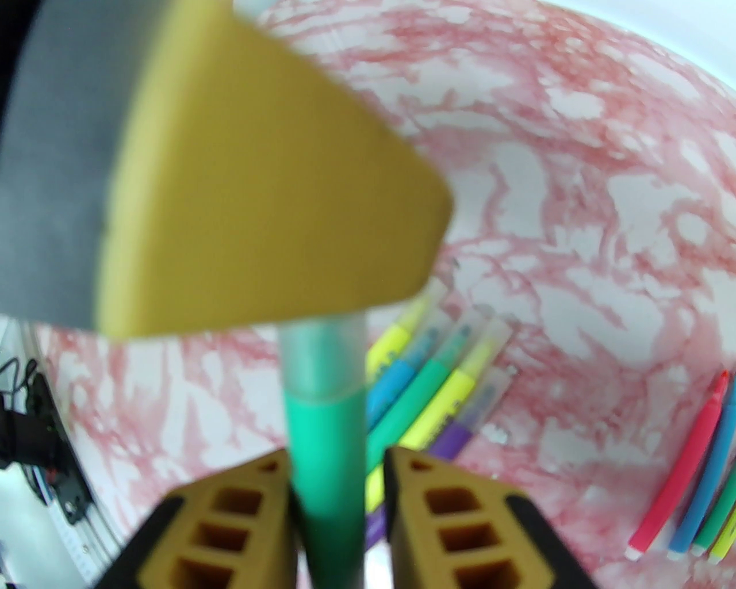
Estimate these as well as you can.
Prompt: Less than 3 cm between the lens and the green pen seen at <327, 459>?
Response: no

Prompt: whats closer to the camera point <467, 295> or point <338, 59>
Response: point <467, 295>

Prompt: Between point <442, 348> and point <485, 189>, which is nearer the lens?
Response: point <442, 348>

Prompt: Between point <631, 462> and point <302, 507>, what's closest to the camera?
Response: point <302, 507>

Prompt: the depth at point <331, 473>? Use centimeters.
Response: 6.3 cm

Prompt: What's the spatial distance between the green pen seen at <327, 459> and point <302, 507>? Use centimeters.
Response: 1.7 cm

